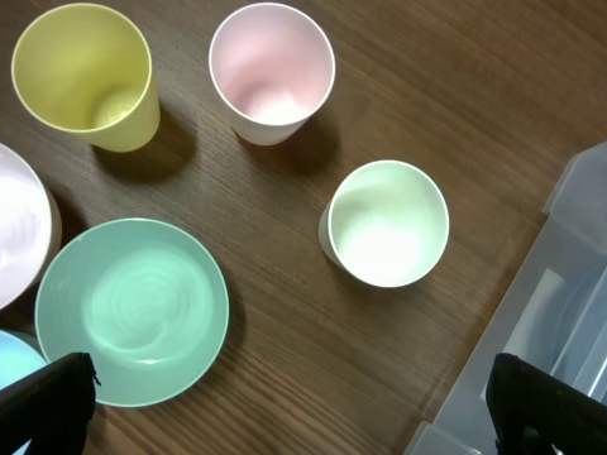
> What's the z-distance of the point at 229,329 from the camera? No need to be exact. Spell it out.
thirty-one centimetres
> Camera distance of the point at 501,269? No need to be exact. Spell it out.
thirty-five centimetres
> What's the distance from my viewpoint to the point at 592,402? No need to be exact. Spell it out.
seven centimetres
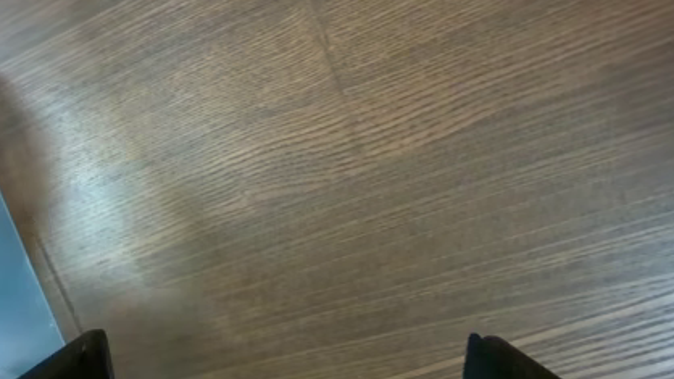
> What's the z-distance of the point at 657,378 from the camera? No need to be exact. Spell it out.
twenty-nine centimetres
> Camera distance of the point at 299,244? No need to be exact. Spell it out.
thirty-one centimetres
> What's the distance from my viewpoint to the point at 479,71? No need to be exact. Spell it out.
twenty-eight centimetres
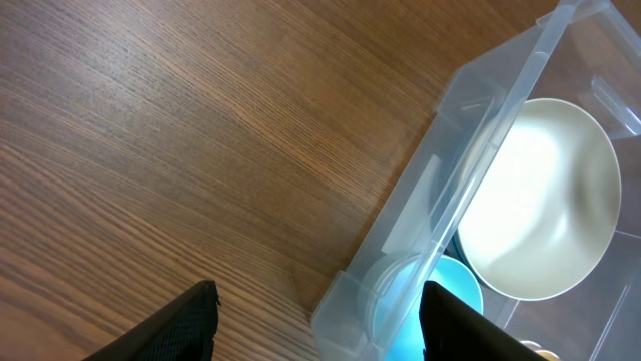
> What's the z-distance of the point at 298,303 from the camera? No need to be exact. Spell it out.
thirty-four centimetres
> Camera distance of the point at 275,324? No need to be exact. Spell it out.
thirty-three centimetres
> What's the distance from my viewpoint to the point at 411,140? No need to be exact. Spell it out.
thirty-six centimetres
